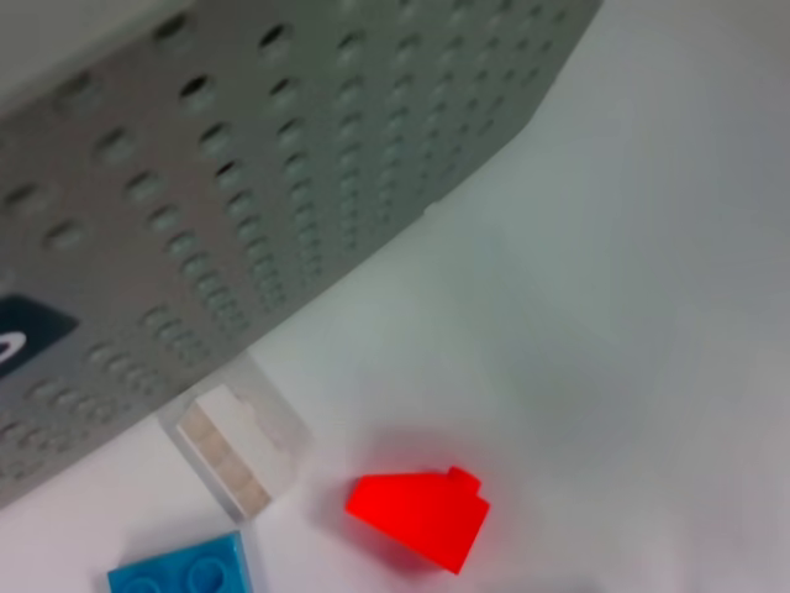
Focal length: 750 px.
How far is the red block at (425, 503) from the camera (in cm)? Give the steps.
Actual size: about 2.7 cm
Opposite edges: (377, 476), (477, 532)
Apparent size = sqrt((477 - 377)^2 + (532 - 476)^2) = 115 px
Distance from the camera = focal length * actual size / apparent size = 750 * 2.7 / 115 = 17.6 cm
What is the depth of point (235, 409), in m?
0.187
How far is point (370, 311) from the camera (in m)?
0.206
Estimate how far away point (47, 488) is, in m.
0.191
